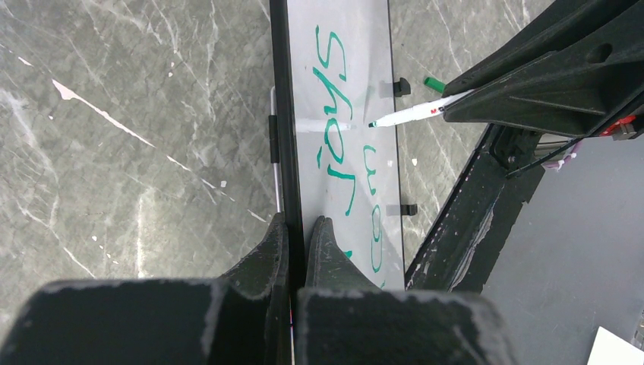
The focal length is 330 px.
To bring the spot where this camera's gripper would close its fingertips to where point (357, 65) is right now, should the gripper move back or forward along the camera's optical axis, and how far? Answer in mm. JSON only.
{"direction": "forward", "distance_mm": 88}

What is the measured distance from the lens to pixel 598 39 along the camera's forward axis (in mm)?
142

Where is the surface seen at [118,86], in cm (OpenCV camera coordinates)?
(-19.4, -9.4, 31.1)

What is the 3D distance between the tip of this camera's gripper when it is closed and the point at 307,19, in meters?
0.094

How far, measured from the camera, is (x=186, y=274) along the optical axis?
0.332 meters

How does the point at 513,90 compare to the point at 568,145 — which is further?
the point at 568,145

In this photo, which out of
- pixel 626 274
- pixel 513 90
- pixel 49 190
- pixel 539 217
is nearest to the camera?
pixel 513 90

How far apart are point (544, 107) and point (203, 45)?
309 mm

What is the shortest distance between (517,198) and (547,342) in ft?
0.804

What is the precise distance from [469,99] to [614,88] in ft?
0.218

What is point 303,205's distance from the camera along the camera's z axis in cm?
13.0

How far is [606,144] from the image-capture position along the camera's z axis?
0.578 m

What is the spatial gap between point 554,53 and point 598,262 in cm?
59.4

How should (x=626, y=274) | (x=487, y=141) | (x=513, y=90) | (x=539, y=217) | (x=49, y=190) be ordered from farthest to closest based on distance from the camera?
(x=626, y=274) > (x=539, y=217) > (x=487, y=141) > (x=49, y=190) > (x=513, y=90)

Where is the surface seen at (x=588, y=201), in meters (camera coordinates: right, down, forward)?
(0.463, 0.030, 0.561)

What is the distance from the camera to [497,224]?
1.582 feet

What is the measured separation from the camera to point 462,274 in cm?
45.8

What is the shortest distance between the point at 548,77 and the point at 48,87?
1.255ft

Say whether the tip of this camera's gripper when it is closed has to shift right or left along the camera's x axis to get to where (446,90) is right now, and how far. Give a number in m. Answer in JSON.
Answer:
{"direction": "right", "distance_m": 0.084}

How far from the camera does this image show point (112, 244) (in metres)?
0.309

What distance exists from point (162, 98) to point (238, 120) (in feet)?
0.250

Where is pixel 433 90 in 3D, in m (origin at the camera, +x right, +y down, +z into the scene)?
(0.153, -0.128, 0.445)

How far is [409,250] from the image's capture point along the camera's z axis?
43.1 cm

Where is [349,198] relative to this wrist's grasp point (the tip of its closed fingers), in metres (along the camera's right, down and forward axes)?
(0.023, -0.009, 0.048)

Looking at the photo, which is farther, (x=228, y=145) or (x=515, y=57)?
(x=228, y=145)

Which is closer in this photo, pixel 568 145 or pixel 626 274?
pixel 568 145

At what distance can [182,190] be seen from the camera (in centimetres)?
33.1
